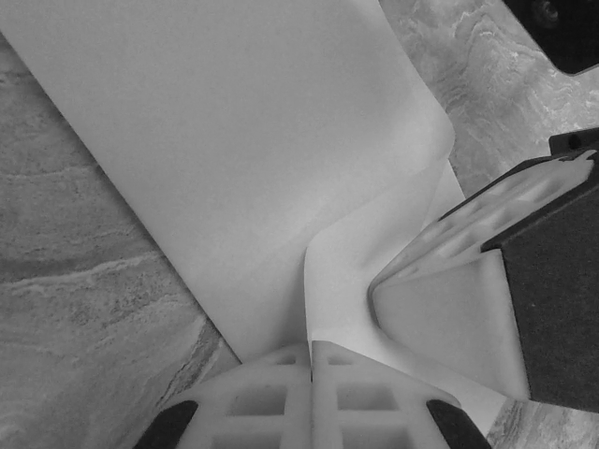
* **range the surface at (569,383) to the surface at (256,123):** 0.090 metres
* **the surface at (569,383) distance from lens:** 0.077 metres
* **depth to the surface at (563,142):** 0.126 metres
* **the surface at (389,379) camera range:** 0.070 metres
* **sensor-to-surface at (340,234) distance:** 0.103 metres
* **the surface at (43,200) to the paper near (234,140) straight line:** 0.040 metres
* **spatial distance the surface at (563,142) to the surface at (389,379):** 0.109 metres
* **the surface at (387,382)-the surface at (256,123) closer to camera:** the surface at (387,382)
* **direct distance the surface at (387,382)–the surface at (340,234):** 0.043 metres
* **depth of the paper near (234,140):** 0.086 metres
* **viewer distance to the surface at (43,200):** 0.066 metres
